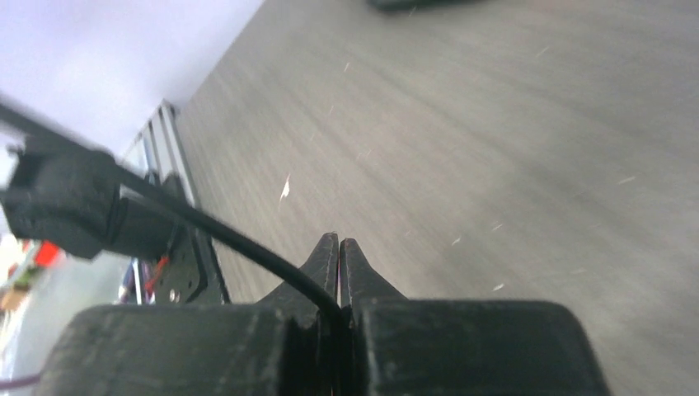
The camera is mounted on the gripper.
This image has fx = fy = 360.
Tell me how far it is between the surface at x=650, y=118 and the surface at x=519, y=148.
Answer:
5.9 cm
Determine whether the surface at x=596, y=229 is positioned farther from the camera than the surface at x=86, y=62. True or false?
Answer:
false
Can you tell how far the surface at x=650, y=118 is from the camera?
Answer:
17.0 cm
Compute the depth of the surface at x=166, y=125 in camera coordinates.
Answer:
55.9 cm
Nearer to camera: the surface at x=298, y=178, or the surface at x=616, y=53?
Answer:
the surface at x=616, y=53
